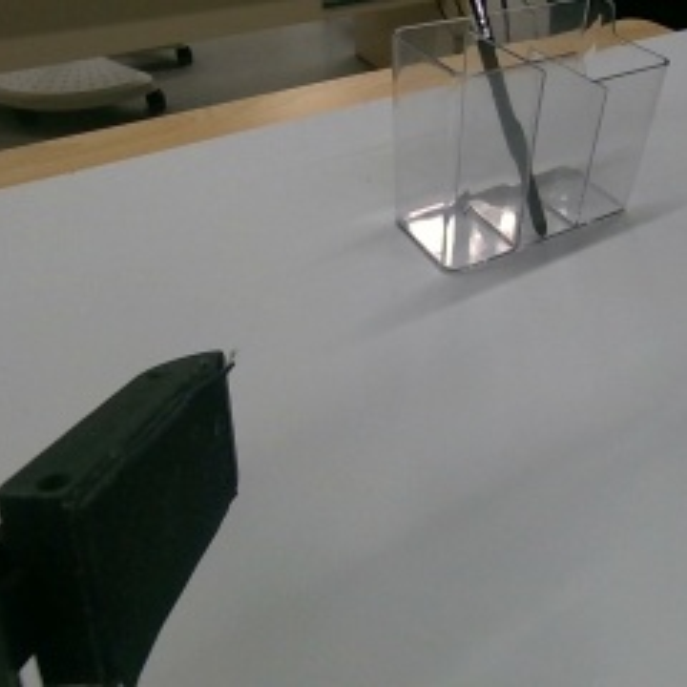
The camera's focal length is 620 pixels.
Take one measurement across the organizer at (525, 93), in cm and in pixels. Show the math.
Actual span ≈ 13.2 cm
Edge pixels: (397, 138), (646, 132)
Apparent span = sqrt((646 - 397)^2 + (138 - 132)^2) = 249 px
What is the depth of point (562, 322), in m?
0.294
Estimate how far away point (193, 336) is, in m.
0.280
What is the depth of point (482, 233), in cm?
30.8
